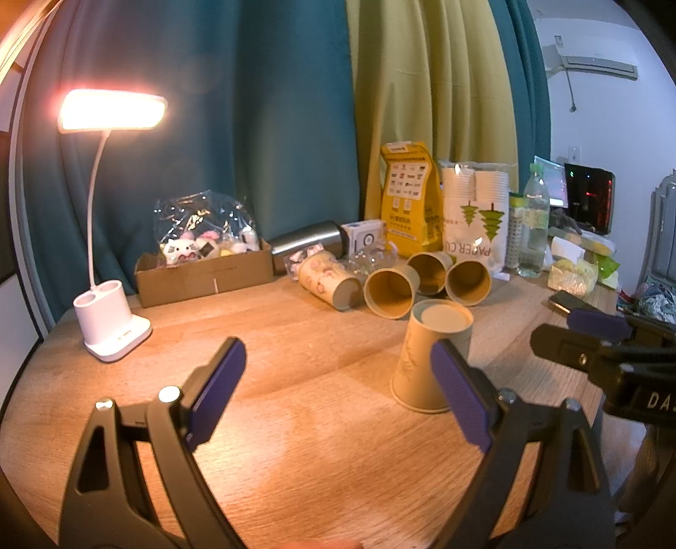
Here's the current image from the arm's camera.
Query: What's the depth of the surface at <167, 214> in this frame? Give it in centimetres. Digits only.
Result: 41.1
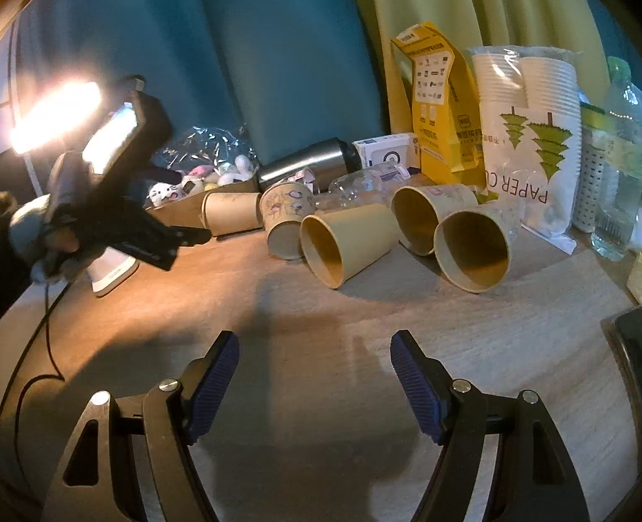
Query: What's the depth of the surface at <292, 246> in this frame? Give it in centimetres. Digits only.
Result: 29.6
